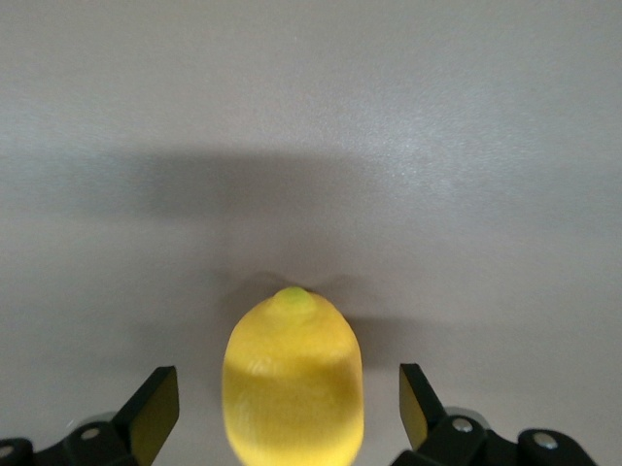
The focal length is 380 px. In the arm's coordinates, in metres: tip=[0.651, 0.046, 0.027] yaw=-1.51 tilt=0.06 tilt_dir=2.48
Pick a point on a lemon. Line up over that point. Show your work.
Lemon: pixel (293, 379)
Spot straight below the gripper: (288, 371)
Offset right in the image: about 0.005 m
Offset up in the image: about 0.011 m (measured parallel to the ground, though from here the point appears below the landing spot)
Image right, in the arm's axes = (cos(yaw), sin(yaw)) = (cos(-1.51), sin(-1.51)) = (0.061, -0.998)
Image up, in the arm's axes = (-sin(yaw), cos(yaw)) = (0.998, 0.061)
Move = offset right * image right + offset up * image up = 0.005 * (0.061, -0.998) + 0.011 * (0.998, 0.061) = (0.011, -0.004) m
Goal = tip + move = (0.651, 0.046) + (0.011, -0.004) = (0.662, 0.042) m
Length of the move = sqrt(0.011^2 + (-0.004)^2) = 0.012 m
Lined up to begin with (within 0.02 m)? 0.012 < 0.02, so yes
